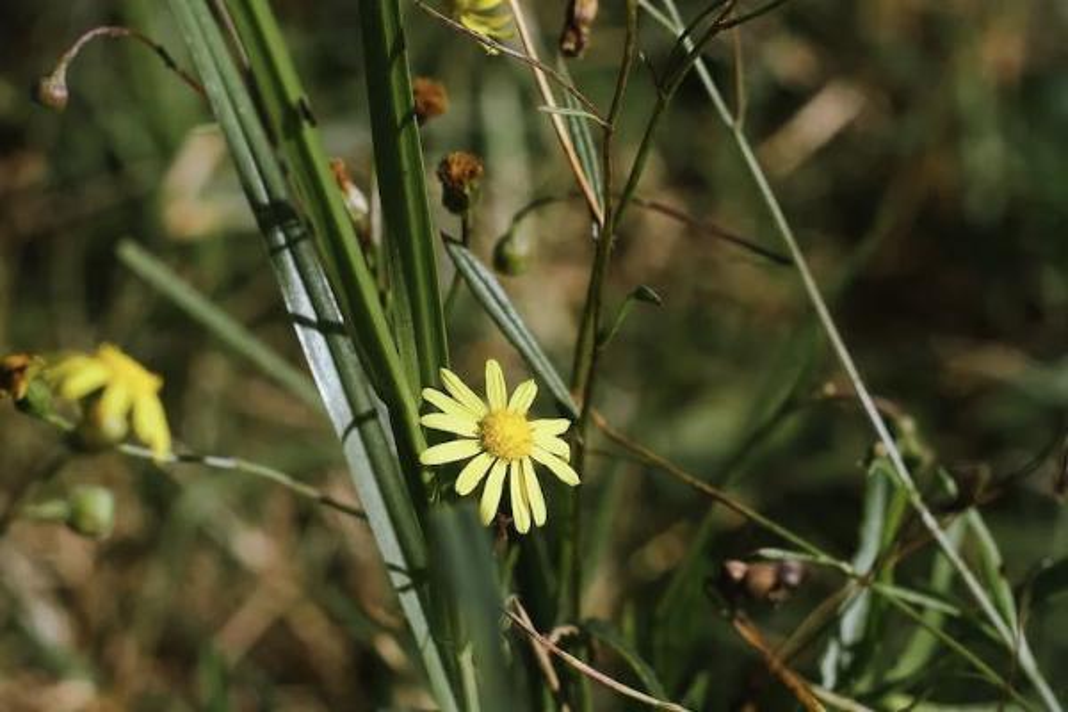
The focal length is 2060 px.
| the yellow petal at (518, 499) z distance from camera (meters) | 0.28 |
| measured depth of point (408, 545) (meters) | 0.28 |
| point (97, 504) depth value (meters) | 0.31 |
